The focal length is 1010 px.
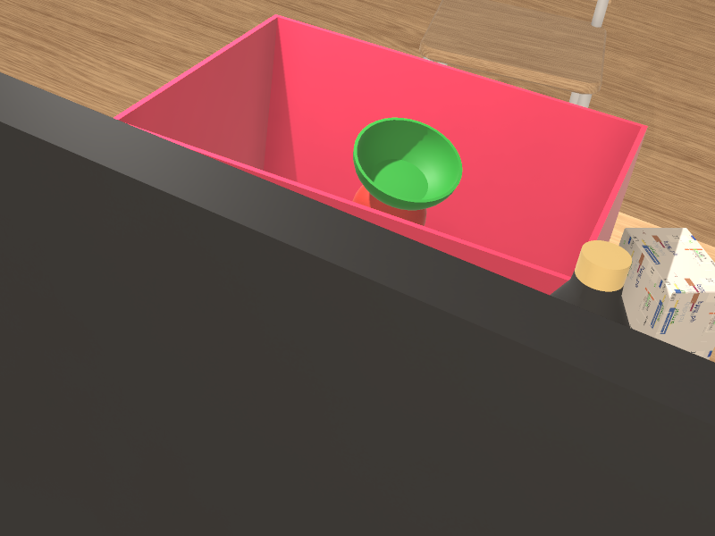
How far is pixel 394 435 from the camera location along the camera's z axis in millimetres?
235

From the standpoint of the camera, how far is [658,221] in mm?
2787

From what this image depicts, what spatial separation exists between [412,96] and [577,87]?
1406 mm

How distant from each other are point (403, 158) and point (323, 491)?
0.748 metres

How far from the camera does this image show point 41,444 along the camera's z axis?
12.22 inches

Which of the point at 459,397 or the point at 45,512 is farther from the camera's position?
the point at 45,512

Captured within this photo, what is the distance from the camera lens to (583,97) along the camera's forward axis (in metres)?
2.366

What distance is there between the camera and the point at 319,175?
44.76 inches

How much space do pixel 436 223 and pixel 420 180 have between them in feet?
0.460

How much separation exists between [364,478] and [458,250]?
0.518m

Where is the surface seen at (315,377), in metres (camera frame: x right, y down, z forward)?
(-0.010, 0.026, 0.239)

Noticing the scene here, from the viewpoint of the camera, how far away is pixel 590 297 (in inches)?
23.41

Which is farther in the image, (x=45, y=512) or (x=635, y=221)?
(x=635, y=221)

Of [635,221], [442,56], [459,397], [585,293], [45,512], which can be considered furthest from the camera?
[442,56]

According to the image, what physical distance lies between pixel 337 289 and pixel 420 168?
2.523 feet

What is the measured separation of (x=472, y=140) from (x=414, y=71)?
93 millimetres

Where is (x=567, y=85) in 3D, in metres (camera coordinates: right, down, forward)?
(0.489, -0.426, 2.351)

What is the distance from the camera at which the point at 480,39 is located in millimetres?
2470

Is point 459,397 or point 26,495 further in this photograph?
point 26,495

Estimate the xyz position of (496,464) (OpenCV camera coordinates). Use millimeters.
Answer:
(31, 44, 224)

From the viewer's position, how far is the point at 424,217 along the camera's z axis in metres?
0.984

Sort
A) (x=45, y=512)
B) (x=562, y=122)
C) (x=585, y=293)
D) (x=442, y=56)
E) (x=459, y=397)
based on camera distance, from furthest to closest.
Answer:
(x=442, y=56), (x=562, y=122), (x=585, y=293), (x=45, y=512), (x=459, y=397)

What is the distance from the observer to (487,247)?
109.5 cm
